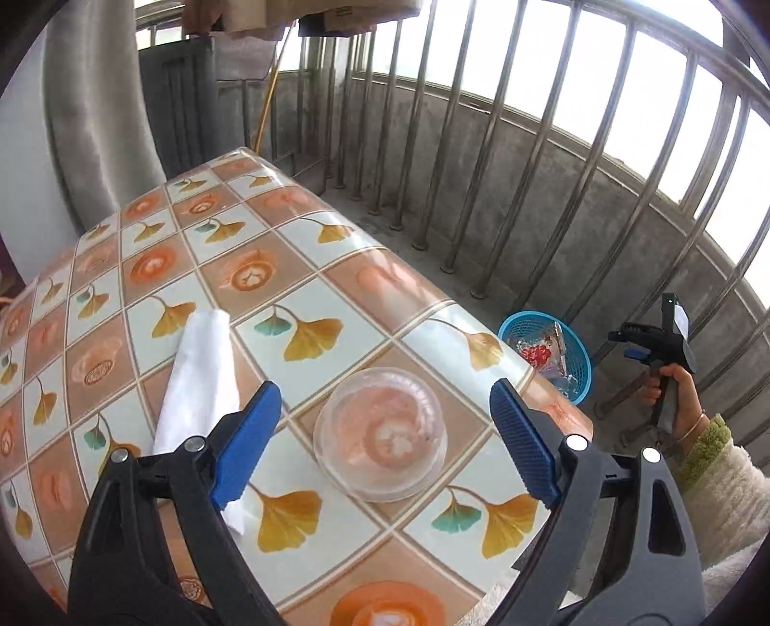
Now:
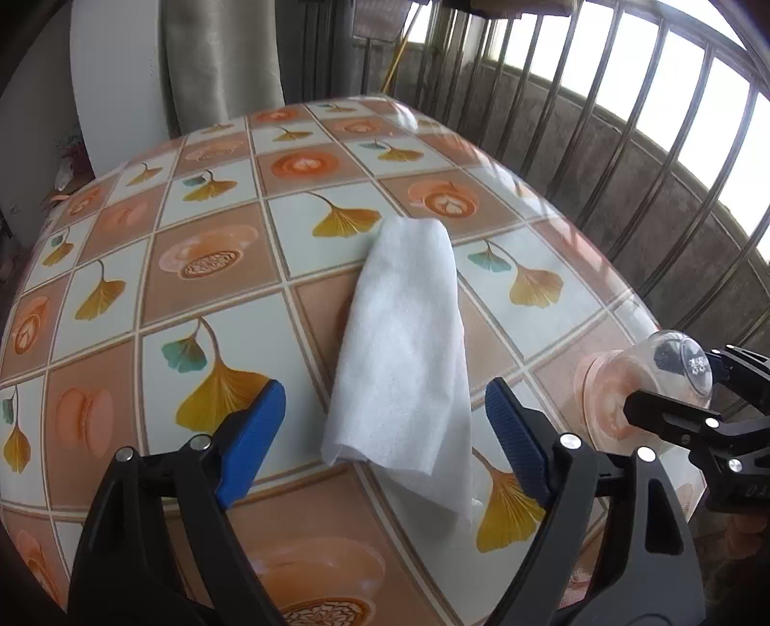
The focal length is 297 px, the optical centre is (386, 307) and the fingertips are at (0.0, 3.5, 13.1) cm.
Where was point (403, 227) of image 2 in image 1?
[197, 322]
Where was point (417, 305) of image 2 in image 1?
[199, 386]
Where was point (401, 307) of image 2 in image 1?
[189, 390]
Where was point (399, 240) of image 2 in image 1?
[194, 334]
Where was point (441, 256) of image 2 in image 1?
[217, 343]
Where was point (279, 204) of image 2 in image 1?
[133, 312]
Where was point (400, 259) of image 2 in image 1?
[193, 351]
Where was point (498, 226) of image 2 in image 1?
[289, 285]
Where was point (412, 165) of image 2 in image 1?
[231, 241]
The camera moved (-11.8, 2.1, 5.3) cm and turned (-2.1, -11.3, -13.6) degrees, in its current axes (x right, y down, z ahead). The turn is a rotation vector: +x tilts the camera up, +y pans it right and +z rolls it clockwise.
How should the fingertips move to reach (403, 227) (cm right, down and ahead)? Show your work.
Match in image 1: (197, 322)
Lens distortion: too large to triangulate
Depth by eye ≈ 17.8 cm
Right of the camera = (x - centre x) * depth / focal length = (403 - 386) * 17.8 / 297 = 1.0 cm
Down from the camera = (y - centre y) * depth / focal length = (227 - 307) * 17.8 / 297 = -4.8 cm
From the fingertips = (right, down, depth) - fingertips = (1.0, -4.8, 17.8) - (0.0, 3.5, 13.1) = (1.0, -8.3, 4.7) cm
Between the fingers? no
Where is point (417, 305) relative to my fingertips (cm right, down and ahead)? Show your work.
Match in image 1: (199, 386)
Lens distortion: too large to triangulate
Depth by eye ≈ 14.0 cm
Right of the camera = (x - centre x) * depth / focal length = (417 - 386) * 14.0 / 297 = 1.5 cm
Down from the camera = (y - centre y) * depth / focal length = (305 - 307) * 14.0 / 297 = -0.1 cm
From the fingertips = (right, down, depth) - fingertips = (1.5, -0.1, 14.0) - (0.0, 3.5, 13.1) = (1.5, -3.6, 0.9) cm
Between the fingers? no
